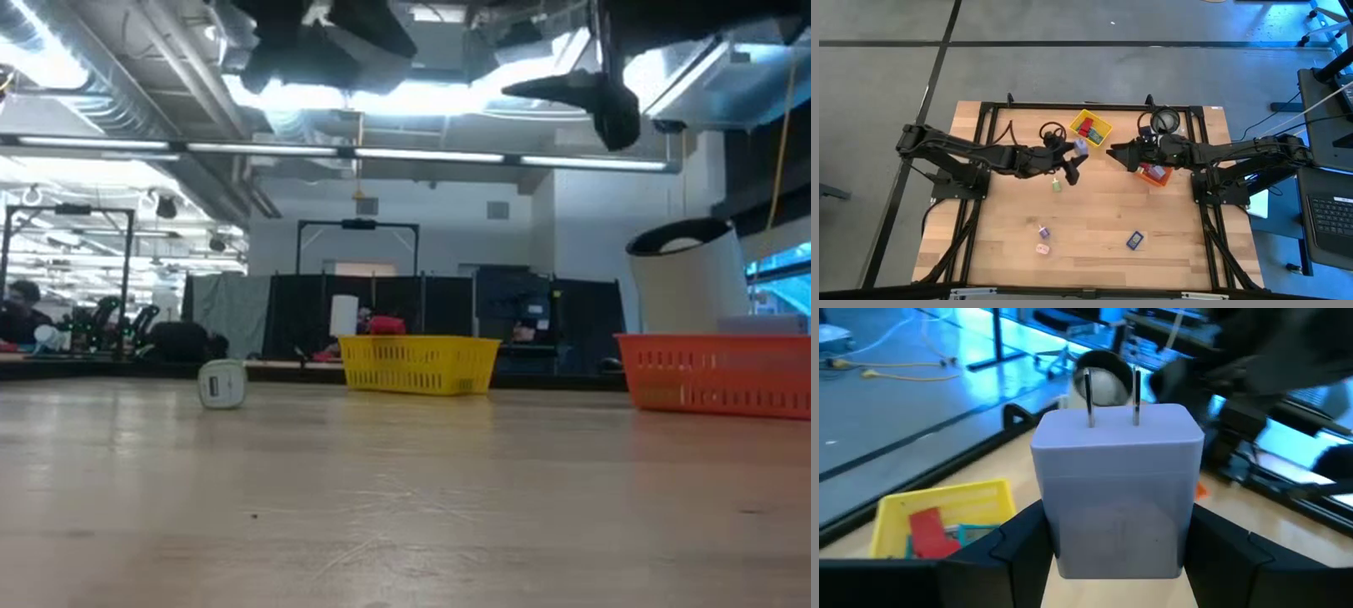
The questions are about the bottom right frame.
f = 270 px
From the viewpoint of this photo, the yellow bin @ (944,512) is 0.372 metres away.
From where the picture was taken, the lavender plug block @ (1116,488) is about 0.077 metres away.
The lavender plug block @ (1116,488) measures 0.044 metres across.
